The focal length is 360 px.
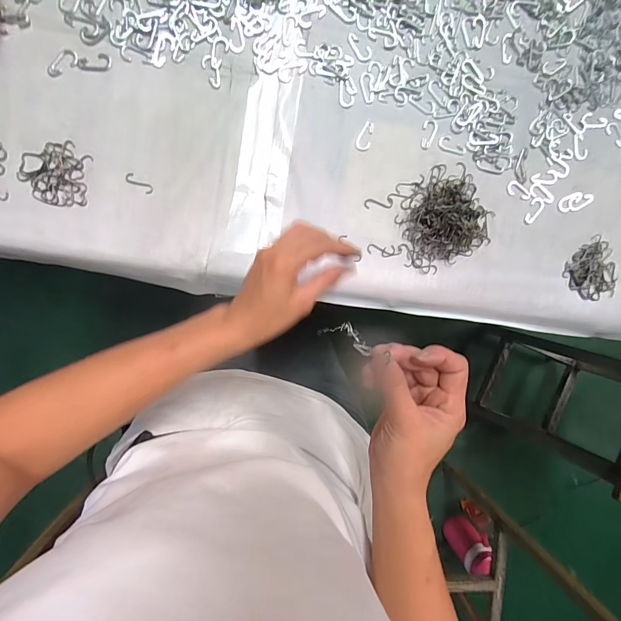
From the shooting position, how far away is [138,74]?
1.359ft

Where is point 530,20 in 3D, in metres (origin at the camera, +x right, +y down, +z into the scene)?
(0.283, -0.374, 0.465)

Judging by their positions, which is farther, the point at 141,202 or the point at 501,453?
the point at 501,453

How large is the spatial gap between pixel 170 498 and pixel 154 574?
0.048 meters

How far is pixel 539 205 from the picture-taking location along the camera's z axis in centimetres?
48.5

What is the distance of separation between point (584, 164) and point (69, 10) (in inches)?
26.12

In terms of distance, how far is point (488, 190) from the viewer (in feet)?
1.552

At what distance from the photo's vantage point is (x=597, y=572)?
1.351 metres

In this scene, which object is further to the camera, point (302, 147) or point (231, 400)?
point (302, 147)

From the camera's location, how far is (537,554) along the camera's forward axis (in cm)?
88.0

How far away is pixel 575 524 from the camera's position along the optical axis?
1.394 metres

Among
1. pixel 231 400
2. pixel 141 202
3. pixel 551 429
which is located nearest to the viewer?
pixel 231 400

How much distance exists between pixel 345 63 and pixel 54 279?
1.222 m

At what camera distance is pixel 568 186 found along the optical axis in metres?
0.489

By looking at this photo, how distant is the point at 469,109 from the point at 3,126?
549 mm

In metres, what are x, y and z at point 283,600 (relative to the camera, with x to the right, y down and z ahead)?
(-0.014, 0.147, 0.182)

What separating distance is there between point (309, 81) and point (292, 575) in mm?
488

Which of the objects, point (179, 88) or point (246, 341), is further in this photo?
point (179, 88)

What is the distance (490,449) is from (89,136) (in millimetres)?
1443

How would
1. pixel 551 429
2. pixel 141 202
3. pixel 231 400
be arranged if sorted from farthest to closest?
pixel 551 429, pixel 141 202, pixel 231 400

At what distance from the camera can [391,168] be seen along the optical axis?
1.505 ft

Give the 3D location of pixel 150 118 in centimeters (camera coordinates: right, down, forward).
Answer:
(-18.5, -22.2, 41.6)

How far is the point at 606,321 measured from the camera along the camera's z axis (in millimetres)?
515
